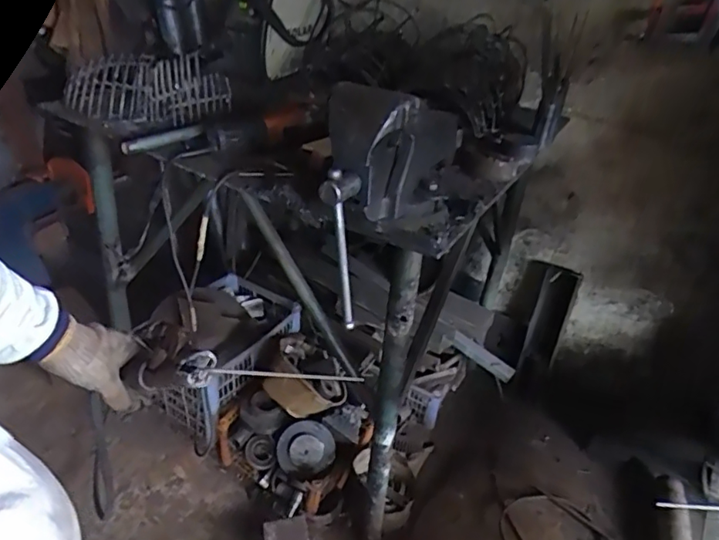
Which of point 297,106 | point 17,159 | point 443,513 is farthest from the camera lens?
point 17,159

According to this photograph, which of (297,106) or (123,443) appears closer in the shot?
(297,106)

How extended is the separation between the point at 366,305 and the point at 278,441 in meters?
0.517

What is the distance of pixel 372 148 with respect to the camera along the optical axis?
709 millimetres

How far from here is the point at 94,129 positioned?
1.076 m

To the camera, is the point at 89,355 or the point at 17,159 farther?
the point at 17,159

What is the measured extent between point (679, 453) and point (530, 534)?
48.9 centimetres

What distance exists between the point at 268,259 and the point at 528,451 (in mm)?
1077

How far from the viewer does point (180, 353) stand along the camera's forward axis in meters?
0.618

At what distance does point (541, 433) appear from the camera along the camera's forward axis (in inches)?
67.06

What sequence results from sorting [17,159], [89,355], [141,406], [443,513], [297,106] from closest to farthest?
[89,355]
[297,106]
[443,513]
[141,406]
[17,159]

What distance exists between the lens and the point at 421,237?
80.0cm

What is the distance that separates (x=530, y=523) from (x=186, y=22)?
5.987ft

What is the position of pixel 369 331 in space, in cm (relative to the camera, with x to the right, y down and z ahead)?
(3.2, 18.9, 167.9)

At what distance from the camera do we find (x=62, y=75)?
63.56 inches

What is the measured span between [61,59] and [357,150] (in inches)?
50.86

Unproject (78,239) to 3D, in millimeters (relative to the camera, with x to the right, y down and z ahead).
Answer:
(-963, -104, 1871)

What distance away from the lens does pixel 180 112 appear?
112.3 centimetres

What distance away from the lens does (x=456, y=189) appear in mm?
1033

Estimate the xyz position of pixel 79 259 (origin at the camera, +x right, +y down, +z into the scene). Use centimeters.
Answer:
(-96.1, -3.6, 187.3)

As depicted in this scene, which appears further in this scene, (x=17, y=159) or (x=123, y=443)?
(x=17, y=159)

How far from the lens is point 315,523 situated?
4.442ft

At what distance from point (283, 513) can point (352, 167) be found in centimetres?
97.4
